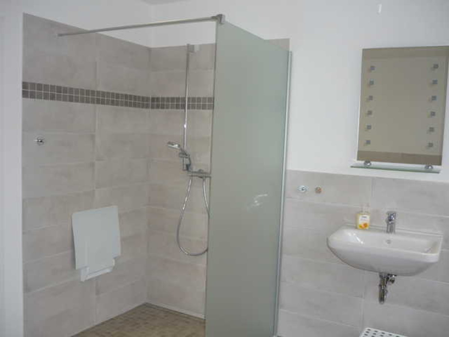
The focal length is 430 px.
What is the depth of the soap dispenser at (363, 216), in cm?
265.2
